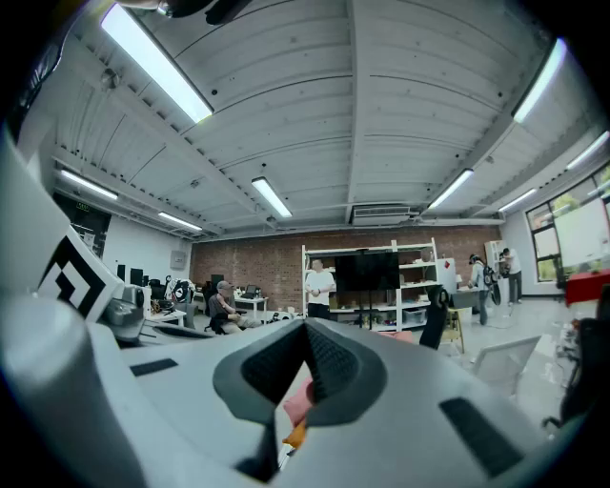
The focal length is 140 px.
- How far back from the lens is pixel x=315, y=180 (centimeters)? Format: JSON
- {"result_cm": 233.4}
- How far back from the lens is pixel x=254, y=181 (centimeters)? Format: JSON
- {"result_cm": 171.7}
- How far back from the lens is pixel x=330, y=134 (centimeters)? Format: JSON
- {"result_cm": 144.6}
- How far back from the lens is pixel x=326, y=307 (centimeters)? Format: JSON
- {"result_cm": 241.0}
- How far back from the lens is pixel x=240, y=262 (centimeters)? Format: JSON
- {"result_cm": 405.6}
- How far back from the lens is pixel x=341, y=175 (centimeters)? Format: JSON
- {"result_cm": 220.2}
